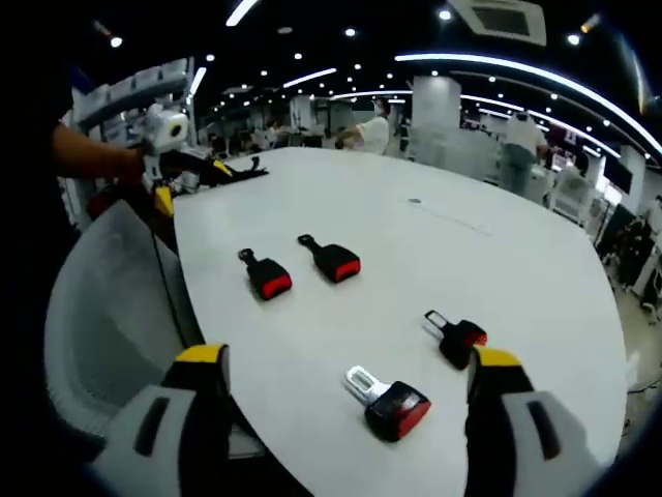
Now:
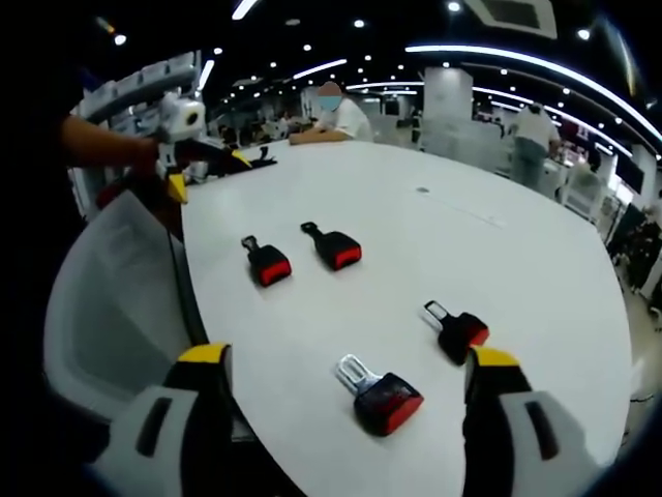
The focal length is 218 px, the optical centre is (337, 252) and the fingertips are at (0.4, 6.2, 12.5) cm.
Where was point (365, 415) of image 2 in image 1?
[376, 423]
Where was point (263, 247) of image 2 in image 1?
[261, 261]
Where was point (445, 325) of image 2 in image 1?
[445, 333]
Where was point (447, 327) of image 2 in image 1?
[447, 335]
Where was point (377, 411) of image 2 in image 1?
[388, 418]
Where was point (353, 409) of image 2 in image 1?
[364, 418]
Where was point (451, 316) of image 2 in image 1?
[451, 324]
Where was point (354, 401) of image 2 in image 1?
[364, 410]
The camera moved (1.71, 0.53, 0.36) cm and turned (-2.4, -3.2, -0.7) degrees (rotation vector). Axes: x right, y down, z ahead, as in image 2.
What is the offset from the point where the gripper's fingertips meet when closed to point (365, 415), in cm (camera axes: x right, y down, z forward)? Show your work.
Match in image 1: (376, 423)
Lens distortion: too large to triangulate
Depth by eye ≈ 14.6 cm
Right of the camera ≈ 2.4 cm
Down from the camera ≈ 13.8 cm
From the fingertips = (right, down, depth) - fingertips = (2.4, 13.8, 14.6) - (0.4, 6.2, 12.5) = (2.0, 7.6, 2.1) cm
If I closed now, would that point be between the fingertips? no
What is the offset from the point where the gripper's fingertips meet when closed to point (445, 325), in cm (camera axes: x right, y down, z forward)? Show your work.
Match in image 1: (445, 333)
Lens distortion: too large to triangulate
Depth by eye ≈ 21.2 cm
Right of the camera ≈ 12.0 cm
Down from the camera ≈ 8.1 cm
From the fingertips = (right, down, depth) - fingertips = (12.0, 8.1, 21.2) - (0.4, 6.2, 12.5) = (11.6, 1.9, 8.7) cm
If I closed now, would that point be between the fingertips? no
